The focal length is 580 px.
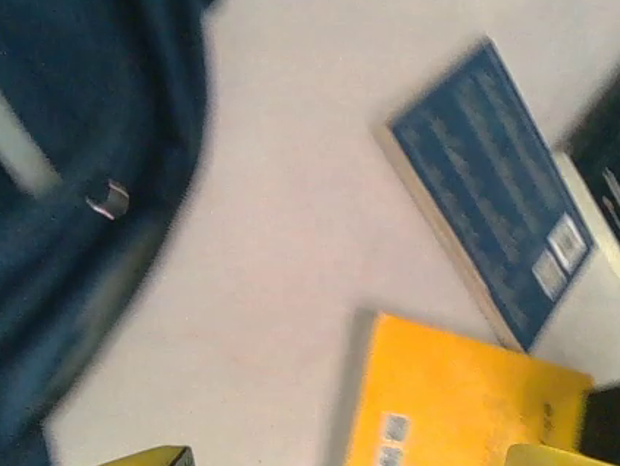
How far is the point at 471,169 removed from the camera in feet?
1.225

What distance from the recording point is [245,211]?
30.2cm

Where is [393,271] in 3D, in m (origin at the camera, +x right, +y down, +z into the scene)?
(0.051, 0.024, 0.347)

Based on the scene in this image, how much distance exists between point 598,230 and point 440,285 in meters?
0.171

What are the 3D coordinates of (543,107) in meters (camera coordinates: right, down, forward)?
(0.178, -0.096, 0.435)

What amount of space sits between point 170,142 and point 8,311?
0.080m

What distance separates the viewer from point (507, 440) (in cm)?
36.2

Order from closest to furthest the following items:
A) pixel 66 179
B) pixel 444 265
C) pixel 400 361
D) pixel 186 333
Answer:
pixel 66 179 → pixel 186 333 → pixel 400 361 → pixel 444 265

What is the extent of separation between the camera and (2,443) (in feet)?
0.688

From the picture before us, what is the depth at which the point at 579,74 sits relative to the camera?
0.464 m

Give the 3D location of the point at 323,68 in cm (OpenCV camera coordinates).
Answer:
(0.8, -9.5, 33.6)

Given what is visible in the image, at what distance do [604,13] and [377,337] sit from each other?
373mm

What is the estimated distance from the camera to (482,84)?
39.0cm

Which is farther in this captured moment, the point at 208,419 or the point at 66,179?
the point at 208,419

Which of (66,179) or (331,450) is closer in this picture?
(66,179)

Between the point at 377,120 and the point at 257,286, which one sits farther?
the point at 377,120

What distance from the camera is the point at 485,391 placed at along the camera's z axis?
0.355 m

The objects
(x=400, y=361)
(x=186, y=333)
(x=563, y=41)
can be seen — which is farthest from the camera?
(x=563, y=41)

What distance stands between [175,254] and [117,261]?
6.4 cm

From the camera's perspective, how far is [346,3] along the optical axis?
1.147 ft

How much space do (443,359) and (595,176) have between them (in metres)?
0.214

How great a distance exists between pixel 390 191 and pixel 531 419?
0.182 meters

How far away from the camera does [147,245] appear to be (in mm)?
229
